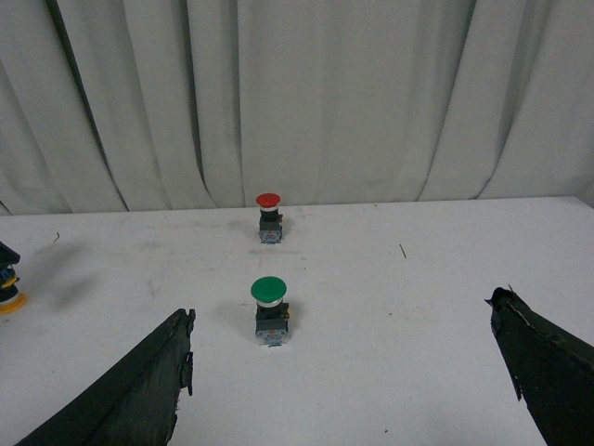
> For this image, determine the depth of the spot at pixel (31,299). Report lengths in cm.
51.1cm
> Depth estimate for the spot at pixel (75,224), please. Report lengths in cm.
68.6cm
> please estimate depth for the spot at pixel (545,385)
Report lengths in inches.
3.1in
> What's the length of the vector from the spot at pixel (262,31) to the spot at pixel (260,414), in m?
0.490m
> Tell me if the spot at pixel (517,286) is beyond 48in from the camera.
no
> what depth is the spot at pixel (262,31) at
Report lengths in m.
0.523m
